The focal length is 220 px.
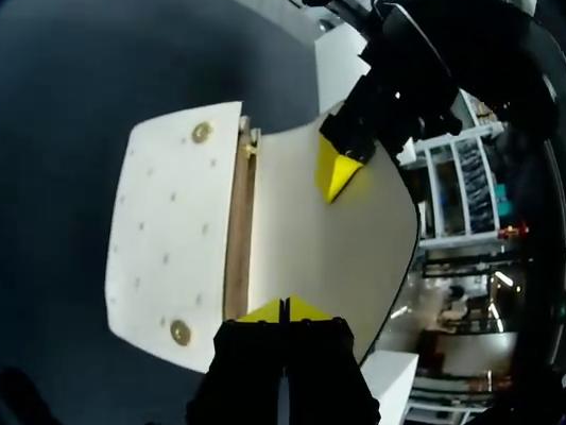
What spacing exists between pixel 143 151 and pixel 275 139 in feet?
0.46

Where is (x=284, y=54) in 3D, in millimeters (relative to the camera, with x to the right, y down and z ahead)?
(2, -388, 458)

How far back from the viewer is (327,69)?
1.688 feet

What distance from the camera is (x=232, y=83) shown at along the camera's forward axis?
0.34 meters

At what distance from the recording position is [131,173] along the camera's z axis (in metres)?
0.20

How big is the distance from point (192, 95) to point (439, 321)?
12.407 feet

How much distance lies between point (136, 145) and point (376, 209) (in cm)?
24.7

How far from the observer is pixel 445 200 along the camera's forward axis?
2.03 m

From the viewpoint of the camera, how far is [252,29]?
15.50 inches

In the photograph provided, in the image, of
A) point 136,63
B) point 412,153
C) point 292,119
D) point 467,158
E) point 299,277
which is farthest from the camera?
point 467,158

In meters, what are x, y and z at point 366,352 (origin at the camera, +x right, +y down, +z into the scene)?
(0.049, 0.081, 0.107)

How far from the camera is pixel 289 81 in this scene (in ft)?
1.48

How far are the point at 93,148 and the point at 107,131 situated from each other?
2.7 cm

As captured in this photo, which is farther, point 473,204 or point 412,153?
point 473,204

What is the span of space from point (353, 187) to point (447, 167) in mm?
2733

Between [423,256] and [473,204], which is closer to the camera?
[473,204]

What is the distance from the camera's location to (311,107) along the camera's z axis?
1.612 feet

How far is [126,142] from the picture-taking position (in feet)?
0.71

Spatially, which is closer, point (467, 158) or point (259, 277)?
point (259, 277)

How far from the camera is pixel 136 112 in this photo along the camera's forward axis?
8.84 inches

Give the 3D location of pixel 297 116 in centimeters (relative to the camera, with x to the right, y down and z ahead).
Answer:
(3.1, -20.4, 44.9)

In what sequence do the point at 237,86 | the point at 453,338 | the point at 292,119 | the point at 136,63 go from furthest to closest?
the point at 453,338 → the point at 292,119 → the point at 237,86 → the point at 136,63

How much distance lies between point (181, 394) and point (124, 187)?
269 mm
